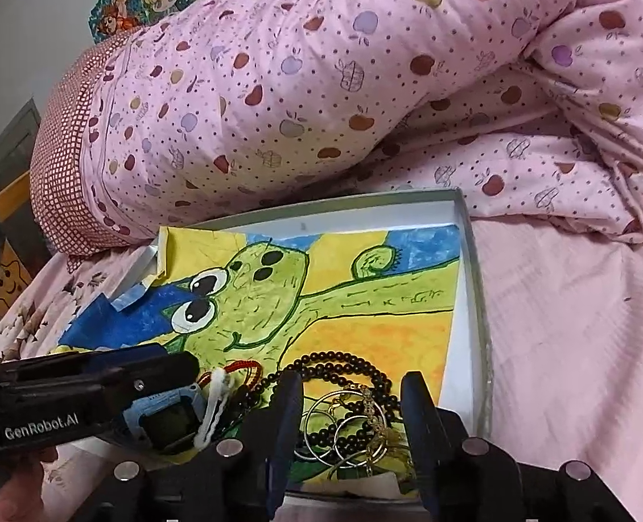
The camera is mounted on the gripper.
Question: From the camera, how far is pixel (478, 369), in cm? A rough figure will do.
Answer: 17 cm

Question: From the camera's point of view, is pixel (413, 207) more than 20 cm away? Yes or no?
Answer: yes

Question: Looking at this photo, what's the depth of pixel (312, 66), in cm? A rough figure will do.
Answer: 23 cm

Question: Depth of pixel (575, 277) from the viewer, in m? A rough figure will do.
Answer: 0.20 m

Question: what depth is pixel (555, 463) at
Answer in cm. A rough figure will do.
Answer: 12 cm

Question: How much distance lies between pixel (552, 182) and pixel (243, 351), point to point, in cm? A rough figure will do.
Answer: 28 cm

